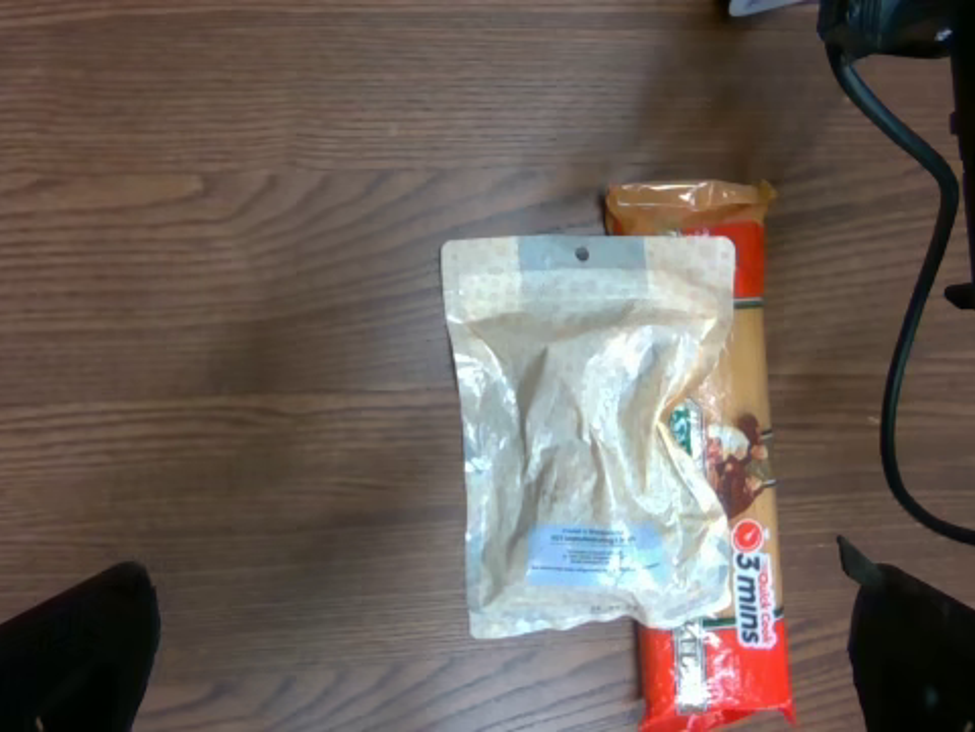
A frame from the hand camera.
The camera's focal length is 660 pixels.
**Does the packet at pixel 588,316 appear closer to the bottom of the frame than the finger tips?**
No.

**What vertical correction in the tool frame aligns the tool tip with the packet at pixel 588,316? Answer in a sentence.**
You'd move 0.065 m down.

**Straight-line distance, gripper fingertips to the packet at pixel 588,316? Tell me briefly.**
Looks like 0.289 m.

